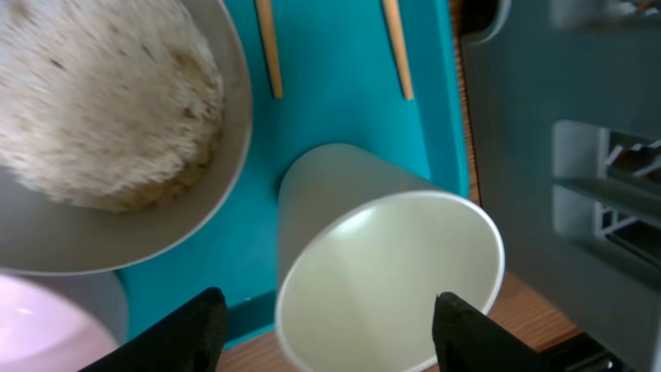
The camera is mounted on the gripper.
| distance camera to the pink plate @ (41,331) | 6.5 inches |
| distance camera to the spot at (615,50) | 4.1 inches |
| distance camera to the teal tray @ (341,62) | 6.1 inches |
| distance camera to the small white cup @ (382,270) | 6.2 inches |
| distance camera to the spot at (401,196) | 3.8 inches |
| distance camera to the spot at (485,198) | 8.2 inches |
